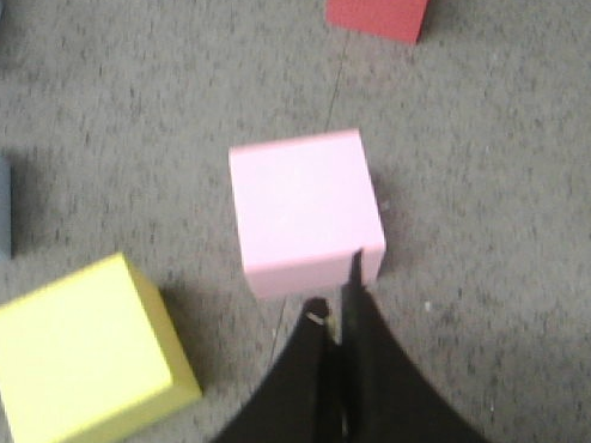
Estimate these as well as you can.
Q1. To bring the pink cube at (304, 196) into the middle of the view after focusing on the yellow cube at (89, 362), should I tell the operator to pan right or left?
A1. right

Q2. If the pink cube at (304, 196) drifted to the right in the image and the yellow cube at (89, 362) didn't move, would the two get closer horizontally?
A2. no

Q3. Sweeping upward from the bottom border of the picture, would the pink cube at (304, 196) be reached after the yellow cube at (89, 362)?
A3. yes

